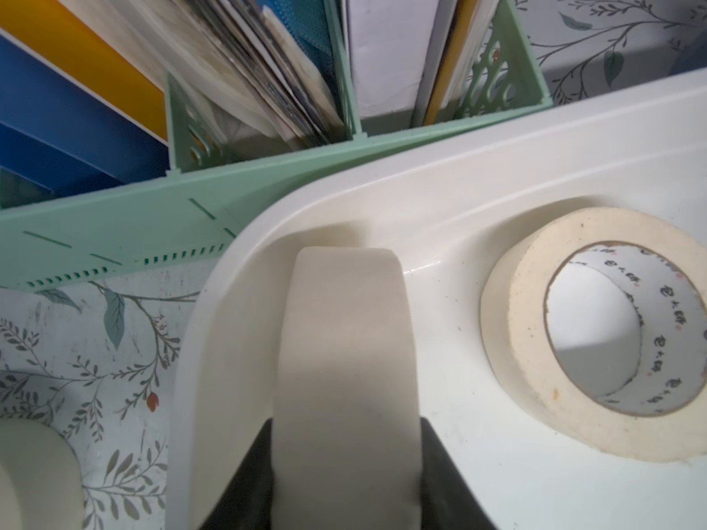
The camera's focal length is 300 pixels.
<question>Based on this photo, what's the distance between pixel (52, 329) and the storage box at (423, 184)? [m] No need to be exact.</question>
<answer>0.26</answer>
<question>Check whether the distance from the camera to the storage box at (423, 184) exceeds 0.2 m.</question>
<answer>no</answer>
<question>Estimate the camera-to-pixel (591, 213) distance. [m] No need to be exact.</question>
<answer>0.17</answer>
